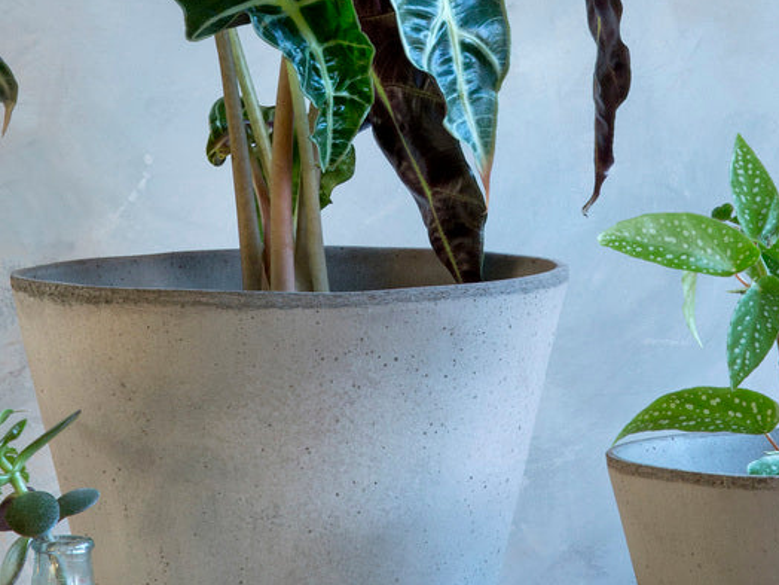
how far apart the spot at pixel column 95, row 346 and the green leafy sprig near column 751, row 313
Measure in cm. Answer: 24.6 cm
What's the z-distance of the spot at pixel column 379, row 424 from the camera? Measure in cm. Answer: 102.8 cm
dist the spot at pixel column 379, row 424 to the spot at pixel column 133, row 360? Measure in cm. Answer: 9.5 cm
What's the depth to the spot at pixel column 95, row 346? Measure in cm. Answer: 103.7 cm
How far into the scene is the green leafy sprig near column 751, row 313, counting from the camera? Measure in cm. Answer: 102.3 cm
What's the range from the camera to the spot at pixel column 133, row 360? Measure in cm. Answer: 102.9 cm
Estimate the distance from the camera to the spot at pixel column 139, row 542. Measure in cm. Answer: 104.4 cm
